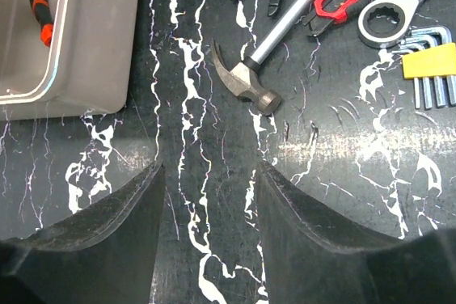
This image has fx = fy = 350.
The side-to-side move that centers the gripper on the wrench located at 399,2 is 14.1 cm to the right.
